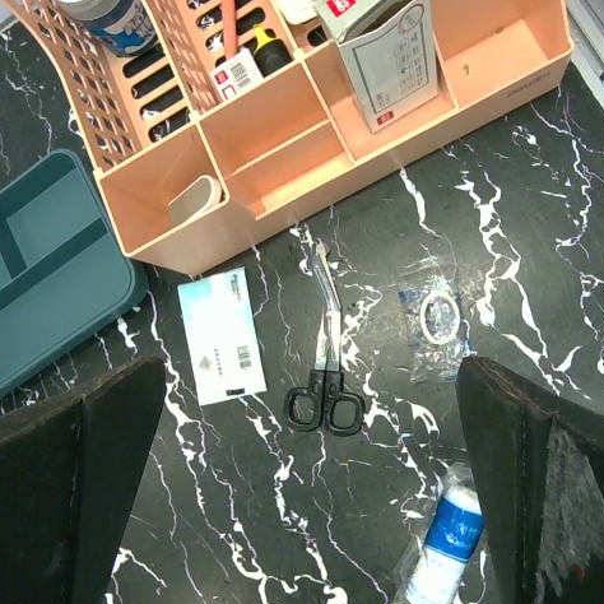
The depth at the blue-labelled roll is 32.3 centimetres.
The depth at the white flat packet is 40.4 centimetres.
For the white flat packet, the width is 5.7 centimetres.
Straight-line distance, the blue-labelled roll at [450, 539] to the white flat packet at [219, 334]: 22.7 centimetres.
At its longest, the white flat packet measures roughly 9.6 centimetres.
